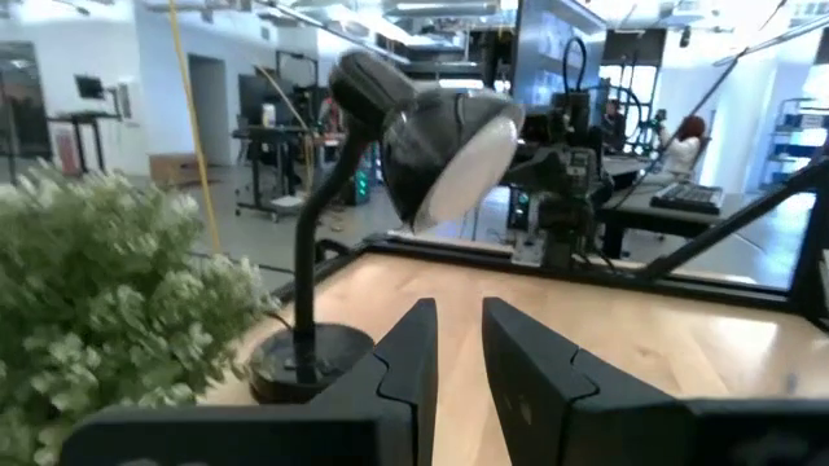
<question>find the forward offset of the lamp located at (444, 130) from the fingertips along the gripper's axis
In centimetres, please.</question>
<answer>about 20.1 cm</answer>
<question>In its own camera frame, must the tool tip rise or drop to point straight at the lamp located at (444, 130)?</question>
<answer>up</answer>
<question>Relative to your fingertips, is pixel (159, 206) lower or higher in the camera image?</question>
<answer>higher</answer>
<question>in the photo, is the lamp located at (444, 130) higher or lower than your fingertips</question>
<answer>higher</answer>
